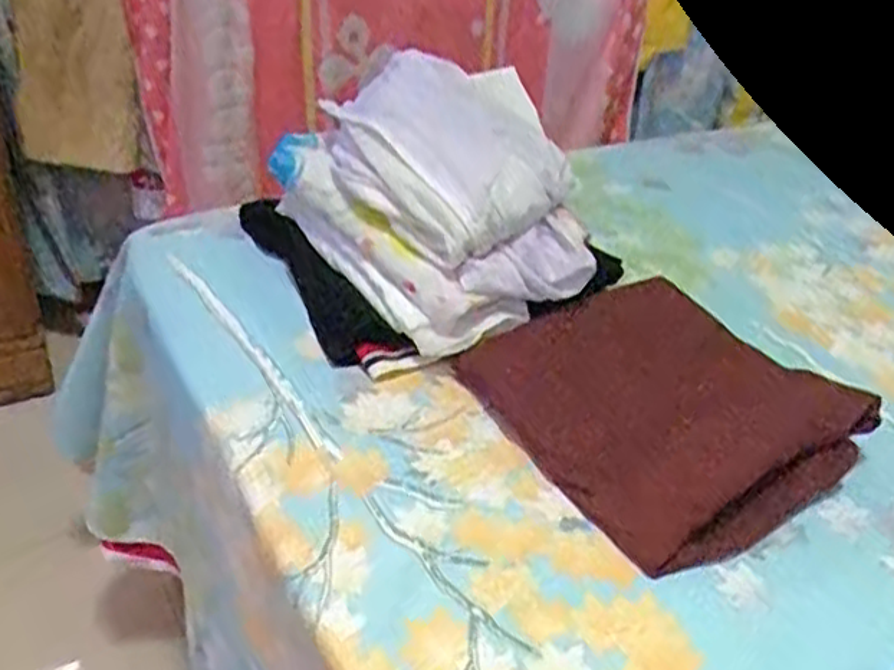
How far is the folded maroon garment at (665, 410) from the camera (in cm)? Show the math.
Opposite edges: (453, 361), (880, 407)
True size ≈ 31.8 cm
Size in the image = √((880 − 453)² + (407 − 361)²) = 429 px
Focal length ≈ 880 px
Depth = focal length × true size / size in the image = 880 × 31.8 / 429 = 65.2 cm
